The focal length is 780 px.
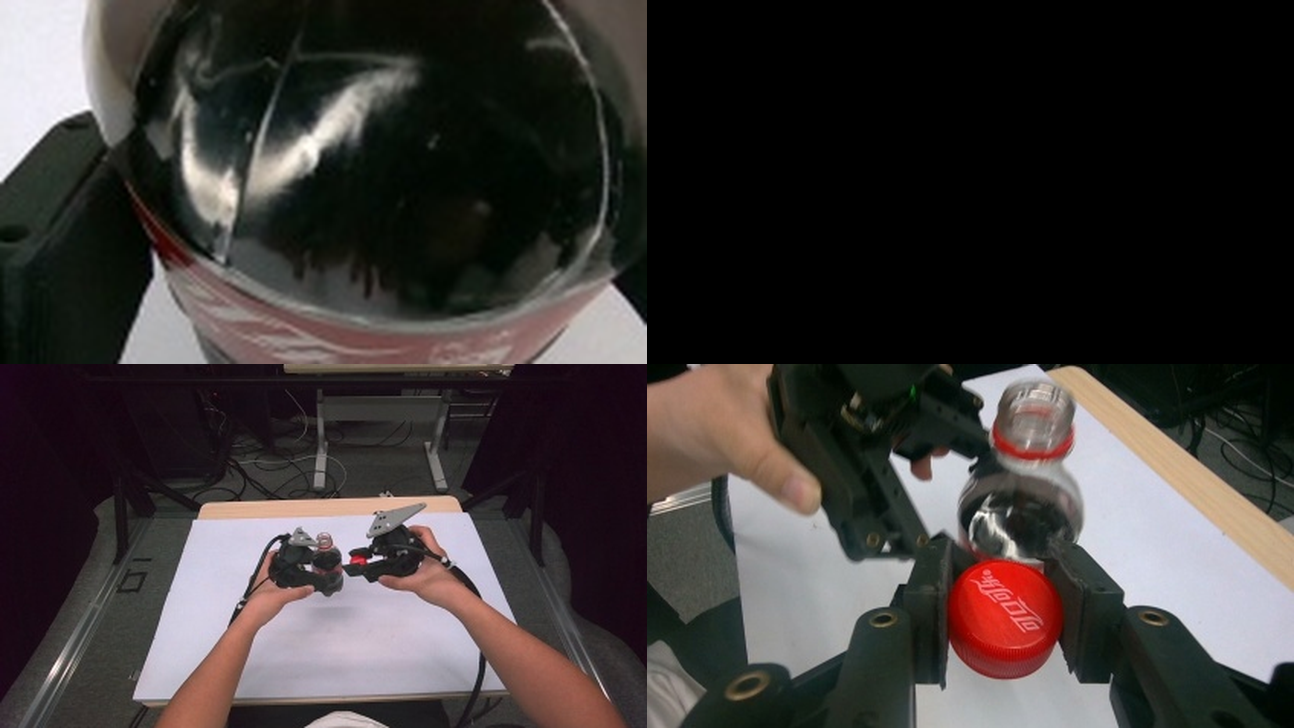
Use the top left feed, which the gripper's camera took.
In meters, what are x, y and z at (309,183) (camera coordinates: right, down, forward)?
(-0.001, 0.000, 0.071)

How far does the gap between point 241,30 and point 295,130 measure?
11 millimetres

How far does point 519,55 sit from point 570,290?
25 millimetres

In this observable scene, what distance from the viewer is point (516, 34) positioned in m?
0.072

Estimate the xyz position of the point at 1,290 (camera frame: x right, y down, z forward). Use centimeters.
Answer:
(-3.1, 1.1, 7.5)

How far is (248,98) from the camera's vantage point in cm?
7.2

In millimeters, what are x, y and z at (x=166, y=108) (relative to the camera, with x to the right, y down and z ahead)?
(-15, -7, 76)

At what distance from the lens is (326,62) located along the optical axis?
0.070m

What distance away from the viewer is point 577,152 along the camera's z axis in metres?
0.075

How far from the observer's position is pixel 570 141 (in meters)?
0.075

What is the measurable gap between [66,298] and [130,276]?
0.058 ft

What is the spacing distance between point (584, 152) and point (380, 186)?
2.1cm

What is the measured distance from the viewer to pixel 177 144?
2.97 inches

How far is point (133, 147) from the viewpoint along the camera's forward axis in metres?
0.080

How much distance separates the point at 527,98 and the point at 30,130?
8.71 inches

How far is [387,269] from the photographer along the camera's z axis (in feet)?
0.237

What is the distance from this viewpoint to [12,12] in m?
0.282
